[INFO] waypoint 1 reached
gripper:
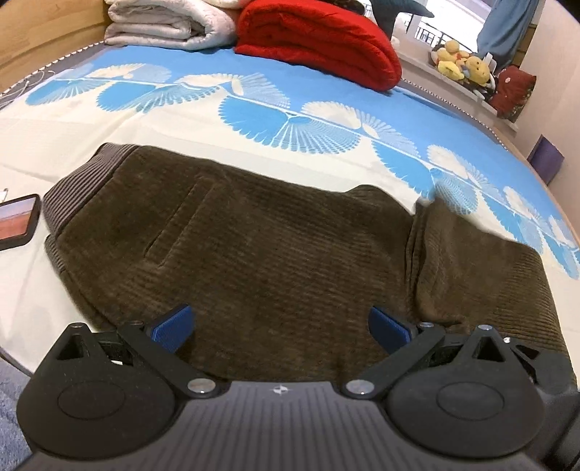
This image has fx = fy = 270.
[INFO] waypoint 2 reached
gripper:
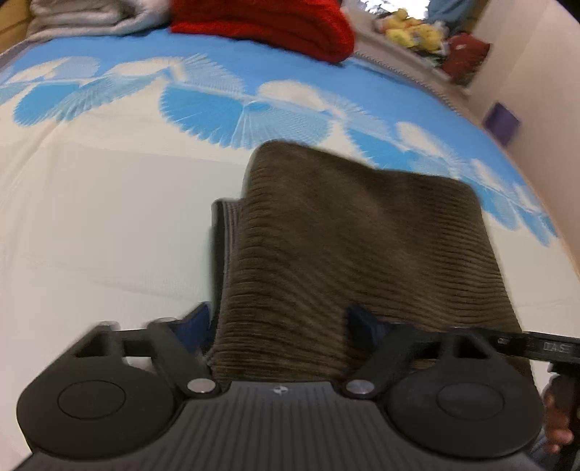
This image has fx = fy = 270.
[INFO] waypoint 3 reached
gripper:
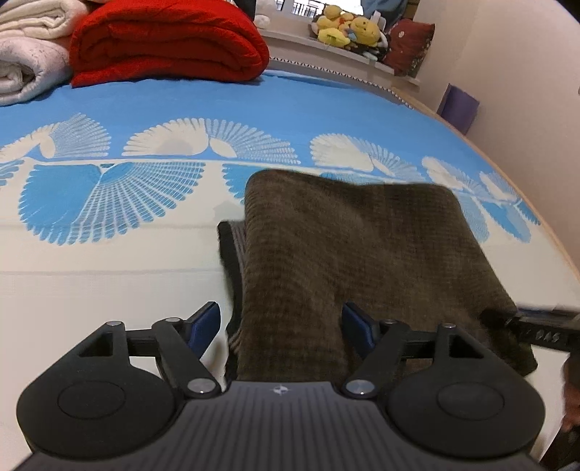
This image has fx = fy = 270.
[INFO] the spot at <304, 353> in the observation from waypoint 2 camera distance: 12 cm
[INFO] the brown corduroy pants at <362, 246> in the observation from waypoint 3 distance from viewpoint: 24 cm
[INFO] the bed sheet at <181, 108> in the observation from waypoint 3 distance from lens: 48 cm
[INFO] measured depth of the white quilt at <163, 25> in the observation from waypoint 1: 67 cm
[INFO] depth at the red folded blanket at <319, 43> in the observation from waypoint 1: 71 cm
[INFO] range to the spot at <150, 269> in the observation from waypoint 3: 23 cm
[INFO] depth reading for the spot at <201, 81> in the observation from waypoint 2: 40 cm
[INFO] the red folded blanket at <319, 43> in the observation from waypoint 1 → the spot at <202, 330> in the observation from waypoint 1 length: 91 cm
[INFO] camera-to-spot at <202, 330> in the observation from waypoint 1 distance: 18 cm
